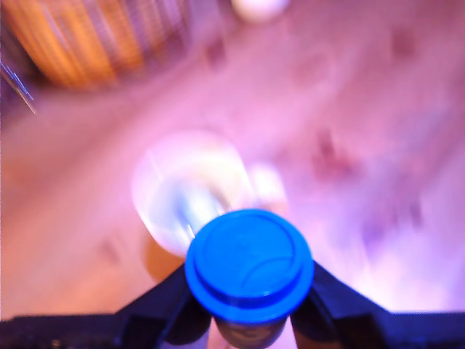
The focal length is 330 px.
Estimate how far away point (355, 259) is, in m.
0.28
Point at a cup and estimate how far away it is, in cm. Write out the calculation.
Pixel: (249, 263)
Edges: (215, 219), (286, 318)
Span in the image = sqrt((286 - 215)**2 + (318 - 219)**2) = 122 px
Physical span ~ 3.1 cm
Depth = focal length * physical span / span in the image = 330 * 3.1 / 122 = 8.4 cm
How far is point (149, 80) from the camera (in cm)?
42.1
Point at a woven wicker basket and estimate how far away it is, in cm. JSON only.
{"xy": [83, 43], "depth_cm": 35.5}
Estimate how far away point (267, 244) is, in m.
0.08
